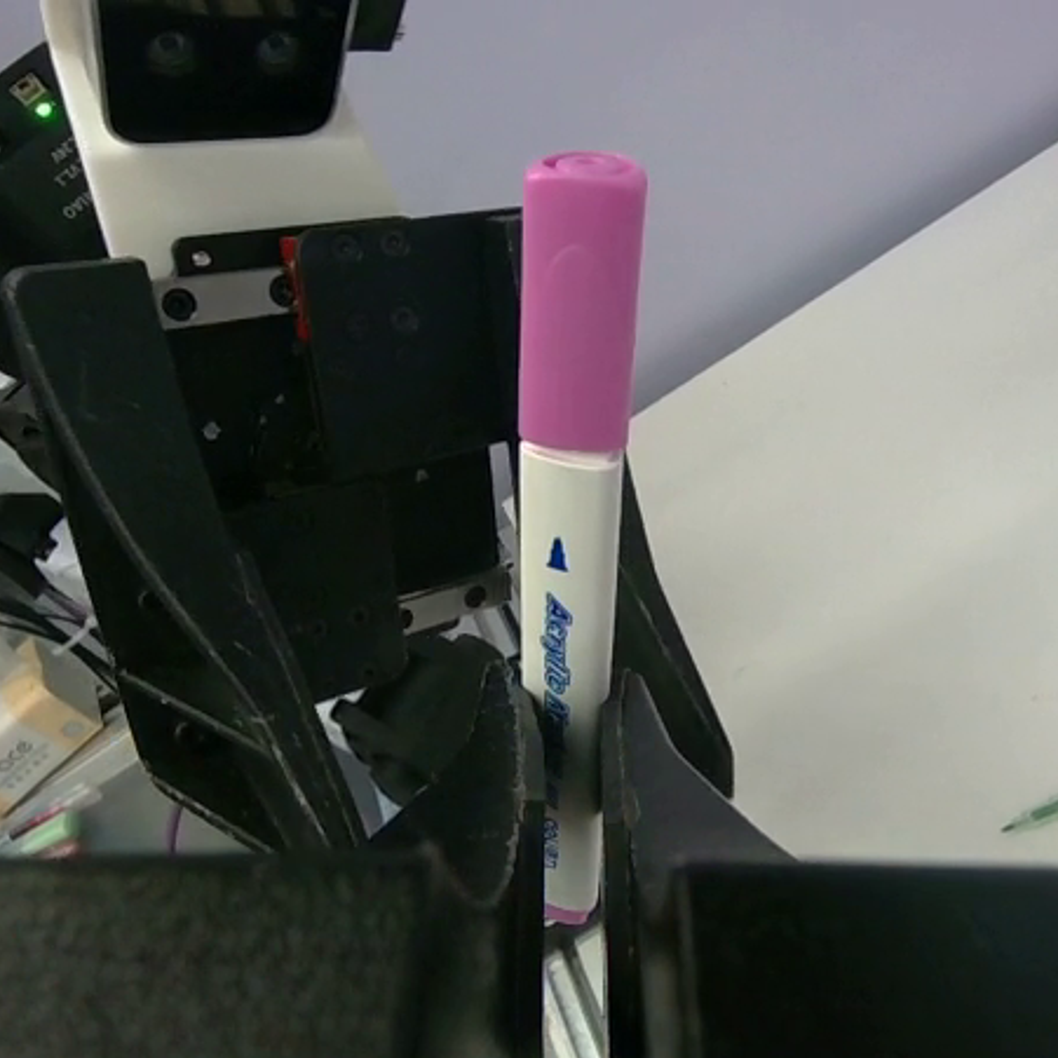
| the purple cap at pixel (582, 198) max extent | 31 millimetres |
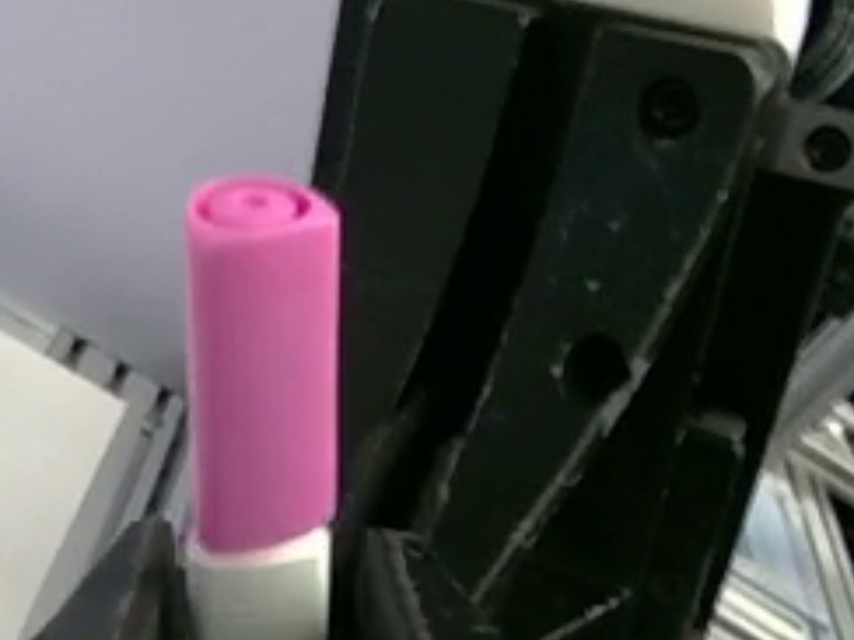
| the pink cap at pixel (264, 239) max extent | 31 millimetres |
